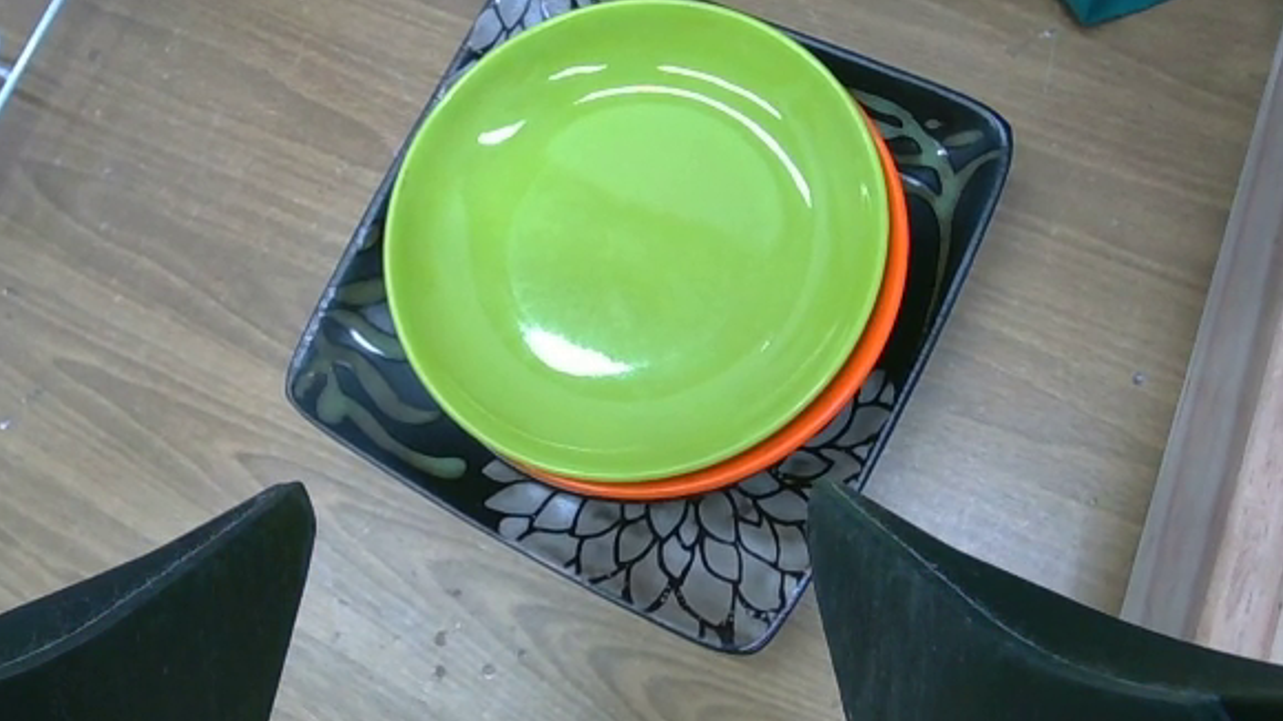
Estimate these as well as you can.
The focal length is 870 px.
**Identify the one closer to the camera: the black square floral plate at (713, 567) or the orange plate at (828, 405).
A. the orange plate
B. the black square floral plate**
A

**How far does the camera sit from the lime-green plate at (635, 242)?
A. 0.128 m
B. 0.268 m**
B

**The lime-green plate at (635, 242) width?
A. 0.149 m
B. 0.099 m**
A

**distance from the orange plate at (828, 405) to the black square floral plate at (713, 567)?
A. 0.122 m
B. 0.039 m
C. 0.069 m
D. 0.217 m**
C

